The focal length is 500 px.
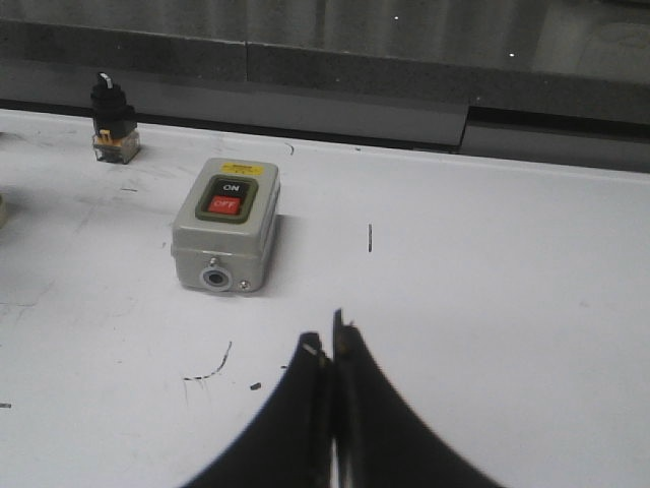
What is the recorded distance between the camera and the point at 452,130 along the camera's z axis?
517 millimetres

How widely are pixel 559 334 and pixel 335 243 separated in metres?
0.17

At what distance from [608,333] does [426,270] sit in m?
0.12

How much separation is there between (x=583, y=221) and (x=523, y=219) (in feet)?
0.18

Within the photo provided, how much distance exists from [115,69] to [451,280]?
382 mm

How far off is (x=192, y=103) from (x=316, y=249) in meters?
0.24

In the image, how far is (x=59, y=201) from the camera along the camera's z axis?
1.329ft

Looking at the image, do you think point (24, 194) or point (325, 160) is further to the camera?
point (325, 160)

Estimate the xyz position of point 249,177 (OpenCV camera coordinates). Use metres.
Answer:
(-0.052, -0.039, 0.358)

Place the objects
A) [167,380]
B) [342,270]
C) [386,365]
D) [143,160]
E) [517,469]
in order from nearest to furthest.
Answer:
[517,469]
[167,380]
[386,365]
[342,270]
[143,160]

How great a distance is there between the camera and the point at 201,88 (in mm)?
511

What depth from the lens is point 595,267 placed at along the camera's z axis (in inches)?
15.23

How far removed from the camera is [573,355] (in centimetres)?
31.3

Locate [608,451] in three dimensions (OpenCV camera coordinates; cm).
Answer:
(14.8, 11.4, 26.1)

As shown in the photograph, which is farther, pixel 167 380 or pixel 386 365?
pixel 386 365

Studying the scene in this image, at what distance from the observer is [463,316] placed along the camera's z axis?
333mm

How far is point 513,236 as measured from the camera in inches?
16.26

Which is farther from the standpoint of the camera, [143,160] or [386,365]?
[143,160]

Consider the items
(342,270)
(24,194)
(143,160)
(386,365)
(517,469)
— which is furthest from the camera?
(143,160)

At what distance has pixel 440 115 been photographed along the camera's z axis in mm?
508

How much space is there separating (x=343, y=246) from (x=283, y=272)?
0.185ft

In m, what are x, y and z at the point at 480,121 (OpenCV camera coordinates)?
(0.163, -0.113, 0.515)

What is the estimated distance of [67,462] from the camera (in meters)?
0.23
